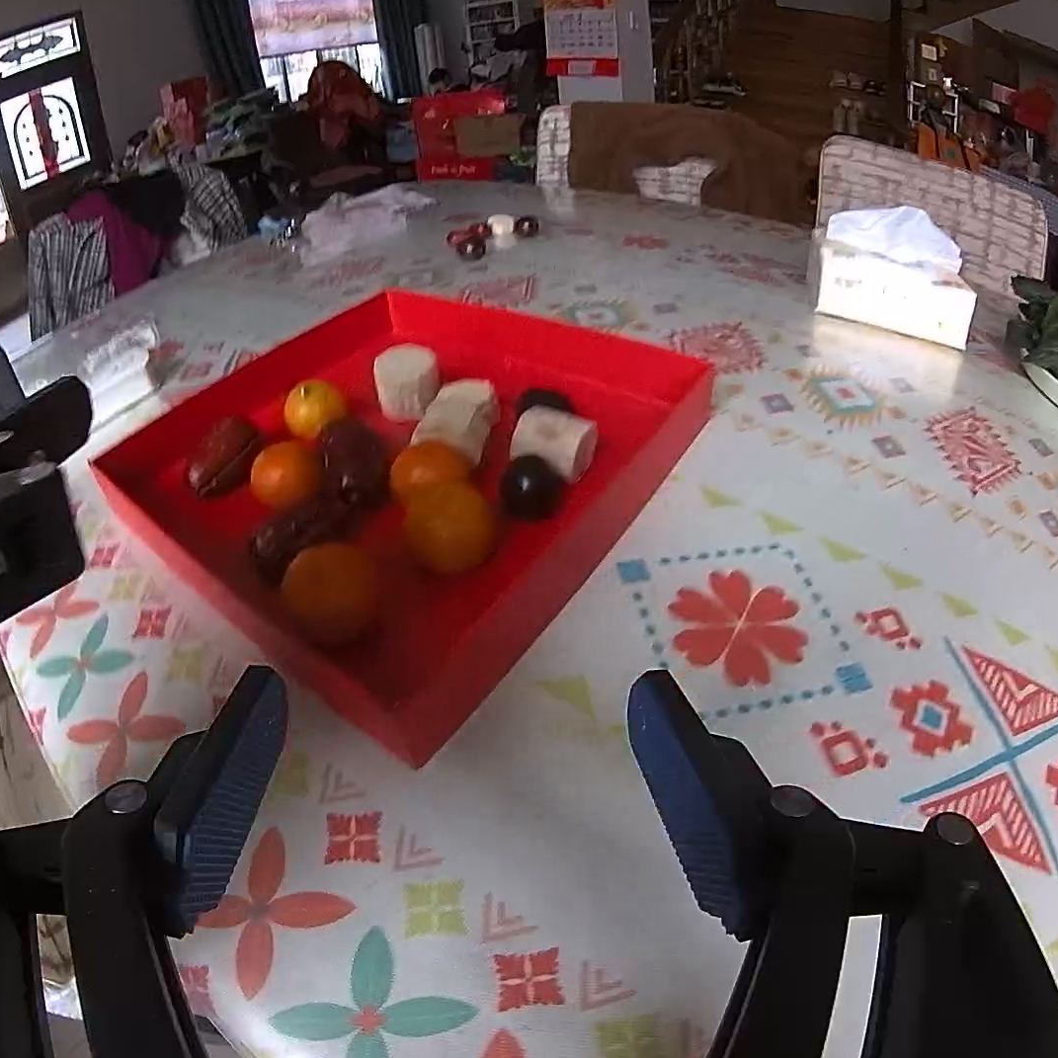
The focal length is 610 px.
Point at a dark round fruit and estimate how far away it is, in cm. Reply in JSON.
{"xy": [532, 492], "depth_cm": 24.3}
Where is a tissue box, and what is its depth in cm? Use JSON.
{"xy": [922, 300], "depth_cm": 34.4}
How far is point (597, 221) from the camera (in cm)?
63.5
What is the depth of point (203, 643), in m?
0.228
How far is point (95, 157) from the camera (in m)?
3.819
